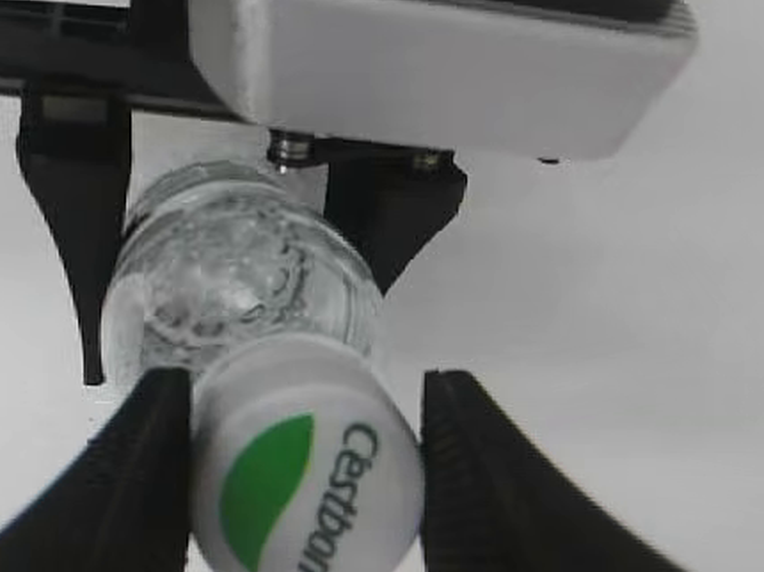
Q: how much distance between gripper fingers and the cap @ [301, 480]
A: Something like 0.7 inches.
